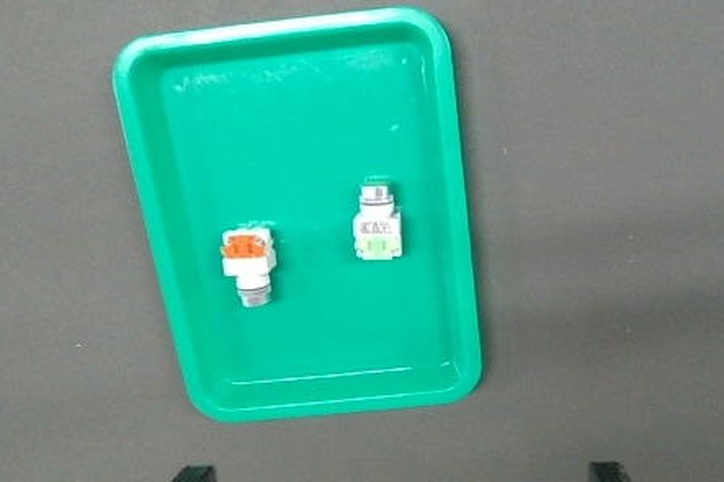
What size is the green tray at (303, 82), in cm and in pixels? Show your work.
Physical size ≈ 32.9 cm
Opposite edges: (277, 22), (322, 413)
Apparent size = √((322 - 277)² + (413 - 22)²) = 394 px
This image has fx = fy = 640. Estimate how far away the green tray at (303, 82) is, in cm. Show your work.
Depth = focal length × physical size / apparent size = 640 × 32.9 / 394 = 53.4 cm
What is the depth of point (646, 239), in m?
0.548
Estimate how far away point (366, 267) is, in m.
0.556
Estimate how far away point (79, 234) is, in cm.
54.8
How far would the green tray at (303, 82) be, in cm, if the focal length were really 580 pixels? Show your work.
Depth = focal length × physical size / apparent size = 580 × 32.9 / 394 = 48.4 cm
